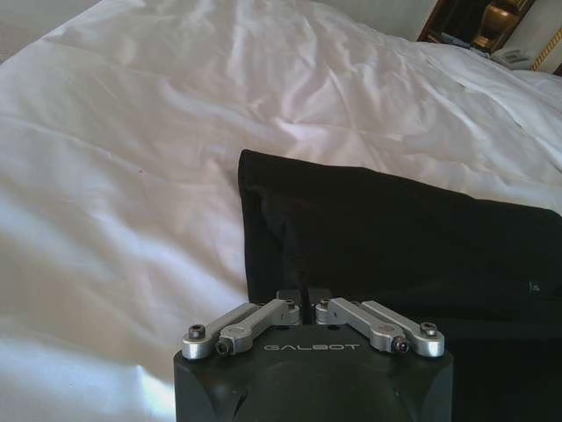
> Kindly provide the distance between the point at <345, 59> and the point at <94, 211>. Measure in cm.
I'd say 81.2cm.
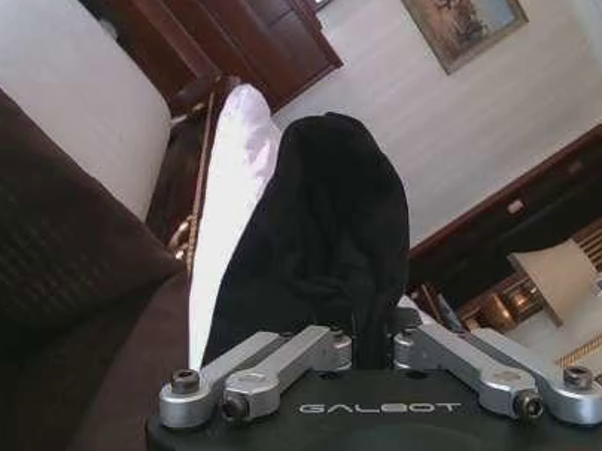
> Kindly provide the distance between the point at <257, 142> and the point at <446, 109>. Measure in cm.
I'd say 276.4cm.
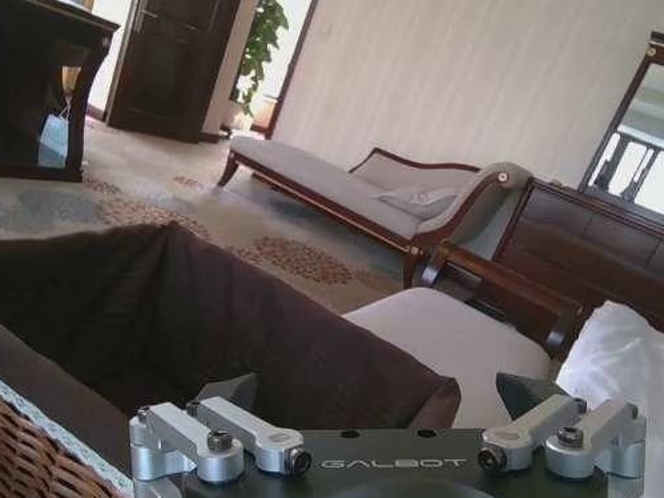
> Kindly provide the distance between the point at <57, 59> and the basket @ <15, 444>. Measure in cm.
I'd say 261.1cm.
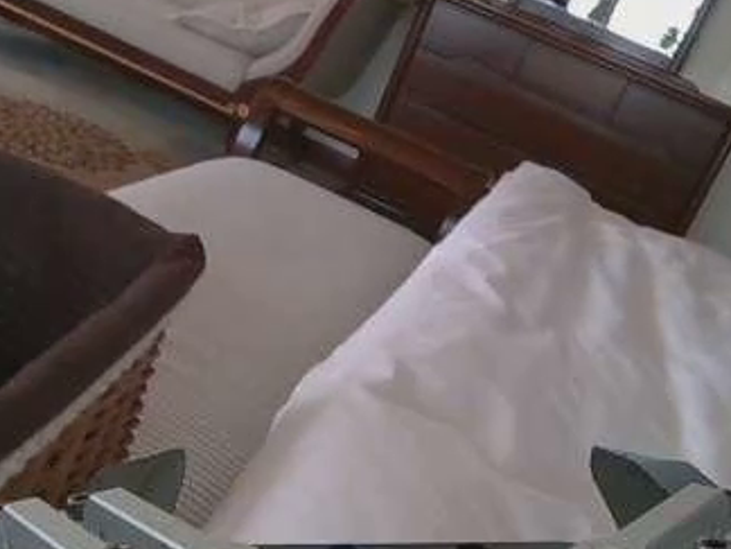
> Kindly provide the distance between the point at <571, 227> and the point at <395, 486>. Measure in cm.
I'd say 93.5cm.
